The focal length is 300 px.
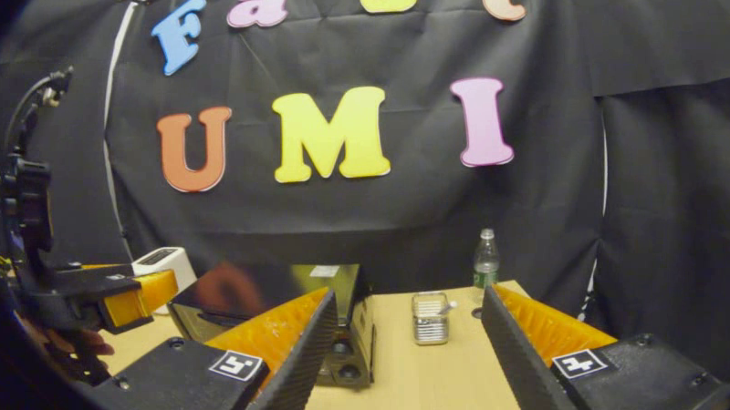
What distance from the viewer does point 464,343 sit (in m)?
0.526

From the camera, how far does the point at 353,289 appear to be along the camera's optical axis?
0.489m

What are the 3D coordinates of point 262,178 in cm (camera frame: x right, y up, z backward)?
(-32.1, 8.8, -86.8)

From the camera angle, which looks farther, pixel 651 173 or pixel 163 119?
pixel 163 119

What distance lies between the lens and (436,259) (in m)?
0.888

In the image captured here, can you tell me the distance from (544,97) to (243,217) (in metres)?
1.093

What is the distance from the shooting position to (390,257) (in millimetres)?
890

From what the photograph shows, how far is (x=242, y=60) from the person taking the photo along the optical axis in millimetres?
794

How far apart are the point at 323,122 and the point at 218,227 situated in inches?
20.25

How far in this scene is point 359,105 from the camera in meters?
0.834

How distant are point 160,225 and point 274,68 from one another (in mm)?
720

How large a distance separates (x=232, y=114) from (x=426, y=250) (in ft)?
2.576

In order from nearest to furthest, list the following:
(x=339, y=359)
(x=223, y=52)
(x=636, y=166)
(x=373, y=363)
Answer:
(x=339, y=359) → (x=373, y=363) → (x=636, y=166) → (x=223, y=52)

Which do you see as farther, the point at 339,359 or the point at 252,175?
the point at 252,175

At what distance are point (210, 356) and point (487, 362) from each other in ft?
1.796

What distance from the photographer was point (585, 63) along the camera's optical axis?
740 mm

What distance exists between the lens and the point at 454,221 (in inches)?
34.05

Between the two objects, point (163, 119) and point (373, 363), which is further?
point (163, 119)

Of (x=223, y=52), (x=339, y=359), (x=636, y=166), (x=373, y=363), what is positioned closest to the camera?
(x=339, y=359)

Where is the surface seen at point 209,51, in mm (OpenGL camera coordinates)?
(-565, 572, -767)

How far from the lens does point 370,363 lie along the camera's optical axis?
0.452 meters

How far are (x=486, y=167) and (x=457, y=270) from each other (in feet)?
1.267

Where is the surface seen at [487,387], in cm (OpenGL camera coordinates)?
(19.4, -37.1, -37.9)
